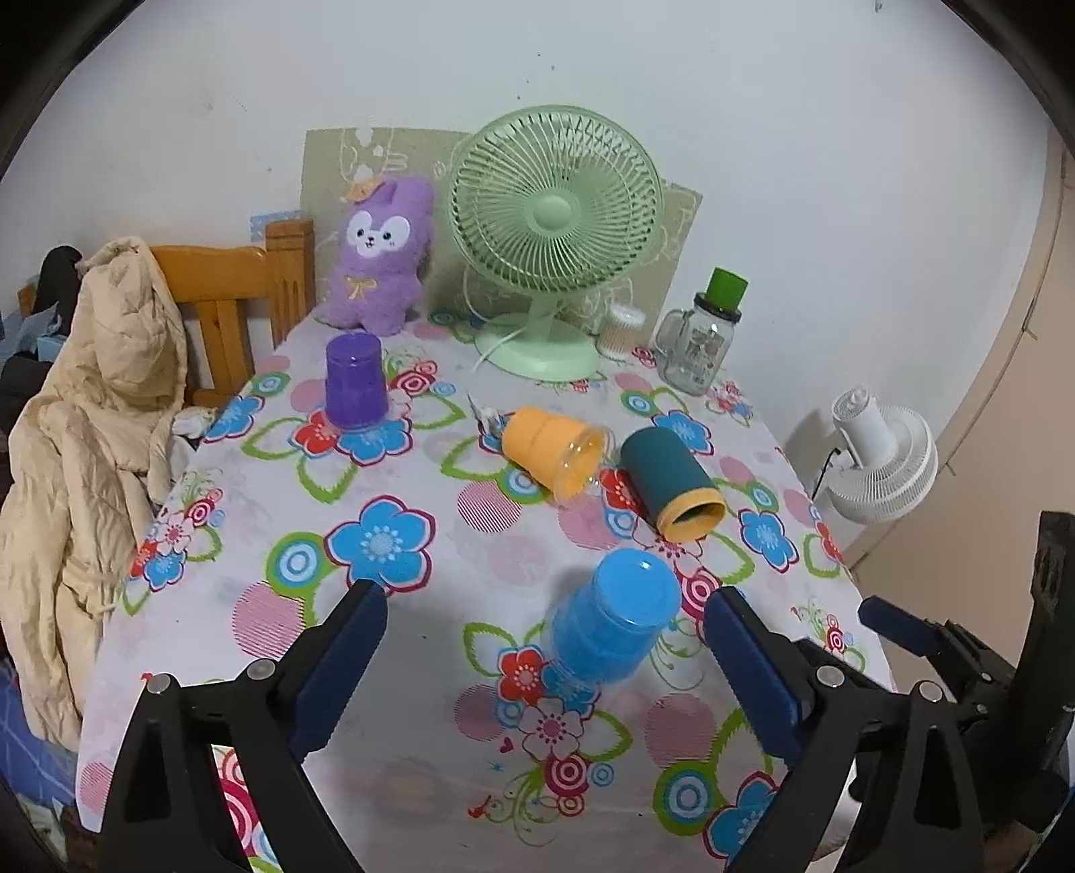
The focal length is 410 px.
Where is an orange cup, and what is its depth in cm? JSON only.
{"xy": [555, 454], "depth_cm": 33.0}
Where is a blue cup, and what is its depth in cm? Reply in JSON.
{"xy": [609, 622], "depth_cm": 21.0}
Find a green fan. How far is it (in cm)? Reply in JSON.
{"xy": [555, 236], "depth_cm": 35.3}
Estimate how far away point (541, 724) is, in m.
0.22
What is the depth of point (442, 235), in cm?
52.6
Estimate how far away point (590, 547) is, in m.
0.34
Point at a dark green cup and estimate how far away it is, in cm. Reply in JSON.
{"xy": [672, 484], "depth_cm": 34.1}
